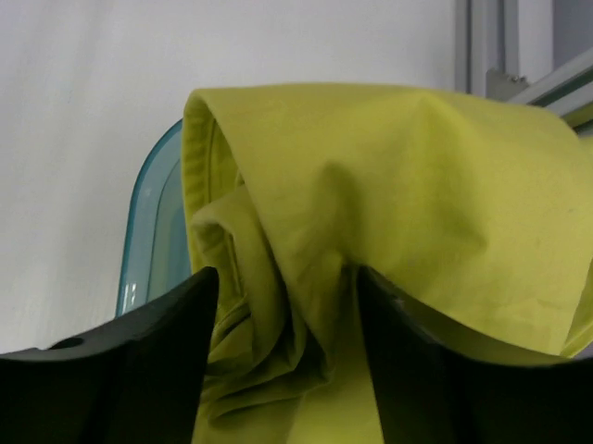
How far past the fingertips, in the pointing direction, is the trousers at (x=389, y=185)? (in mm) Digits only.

26

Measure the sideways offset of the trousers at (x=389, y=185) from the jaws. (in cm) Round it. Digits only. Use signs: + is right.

4

